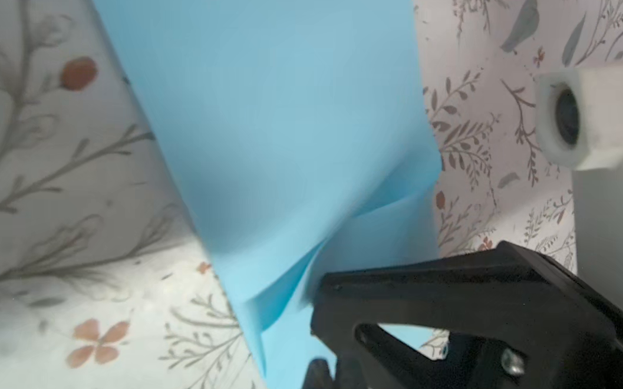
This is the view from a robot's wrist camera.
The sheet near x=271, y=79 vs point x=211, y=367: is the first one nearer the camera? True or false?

true

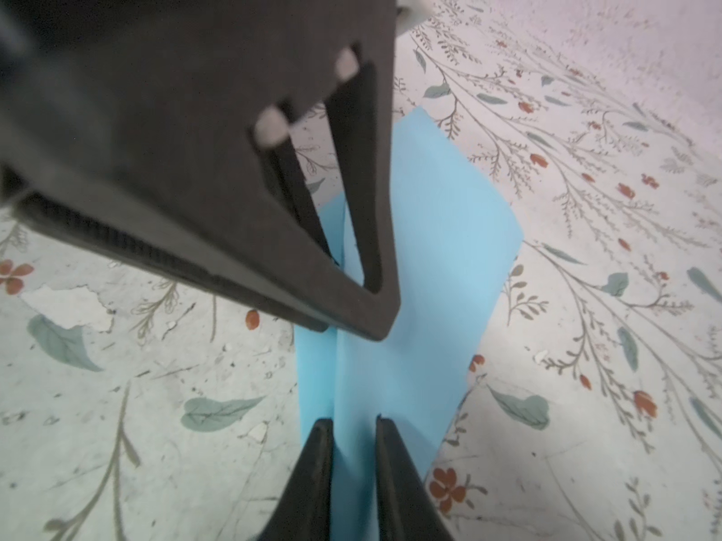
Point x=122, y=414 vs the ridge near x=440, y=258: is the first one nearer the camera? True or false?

true

